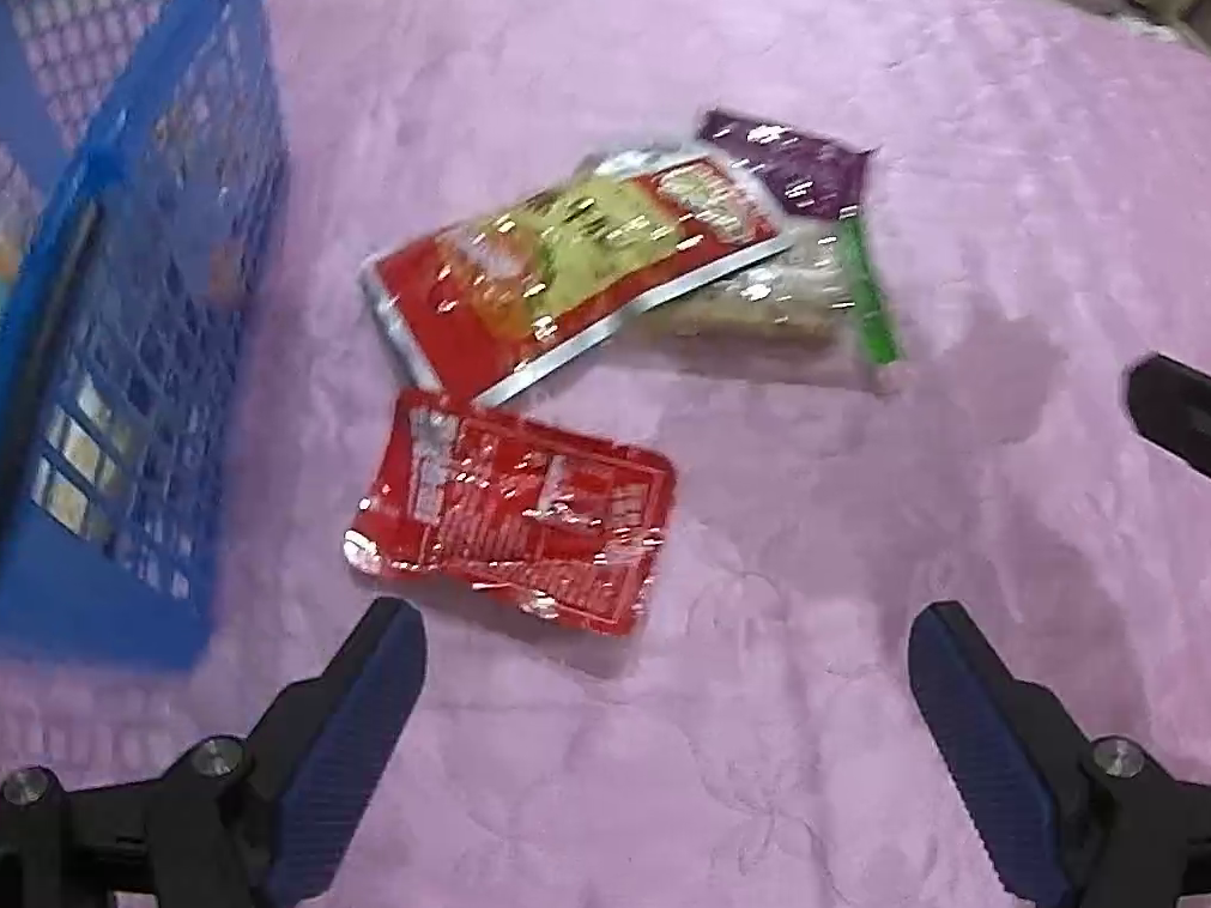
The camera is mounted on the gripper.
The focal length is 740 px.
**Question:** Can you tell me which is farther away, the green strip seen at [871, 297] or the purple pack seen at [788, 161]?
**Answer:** My answer is the purple pack.

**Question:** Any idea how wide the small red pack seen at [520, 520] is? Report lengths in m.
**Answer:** Somewhere near 0.049 m.

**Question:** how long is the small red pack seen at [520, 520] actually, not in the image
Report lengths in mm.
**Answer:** Approximately 80 mm.

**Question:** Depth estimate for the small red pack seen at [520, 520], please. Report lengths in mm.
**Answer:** 190 mm, roughly.

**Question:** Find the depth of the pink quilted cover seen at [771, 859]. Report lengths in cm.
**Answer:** Maybe 16.2 cm.

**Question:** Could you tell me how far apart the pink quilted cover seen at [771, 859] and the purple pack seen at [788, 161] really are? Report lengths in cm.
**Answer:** About 24.1 cm, straight-line.

